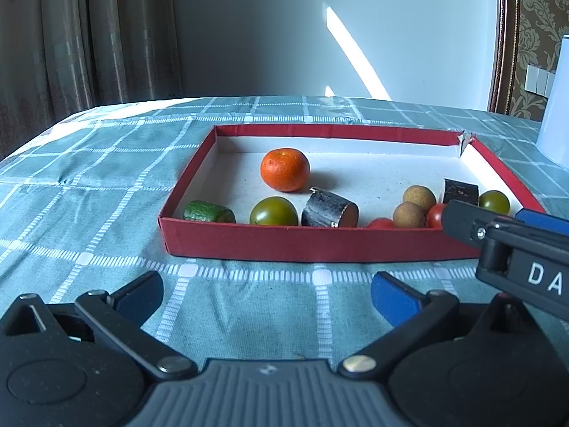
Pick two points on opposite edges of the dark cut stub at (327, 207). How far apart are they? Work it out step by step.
Real size ≈ 3.8 cm
Edges: (305, 206), (358, 210)
Apparent size = √((358 − 305)² + (210 − 206)²) = 53 px
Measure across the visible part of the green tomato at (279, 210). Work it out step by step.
Real size ≈ 3.1 cm
Edges: (251, 210), (296, 211)
Apparent size = √((296 − 251)² + (211 − 210)²) = 45 px
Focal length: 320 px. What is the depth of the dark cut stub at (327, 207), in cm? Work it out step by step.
Depth = focal length × real size / apparent size = 320 × 3.8 / 53 = 22.9 cm
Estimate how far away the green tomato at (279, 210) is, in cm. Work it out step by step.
Depth = focal length × real size / apparent size = 320 × 3.1 / 45 = 22.0 cm
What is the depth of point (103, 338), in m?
0.071
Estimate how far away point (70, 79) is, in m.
0.717
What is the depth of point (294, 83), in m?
1.142
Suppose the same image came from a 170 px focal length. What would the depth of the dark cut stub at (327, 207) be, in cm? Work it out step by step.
Depth = focal length × real size / apparent size = 170 × 3.8 / 53 = 12.2 cm
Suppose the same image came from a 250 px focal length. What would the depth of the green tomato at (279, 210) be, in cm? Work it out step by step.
Depth = focal length × real size / apparent size = 250 × 3.1 / 45 = 17.2 cm
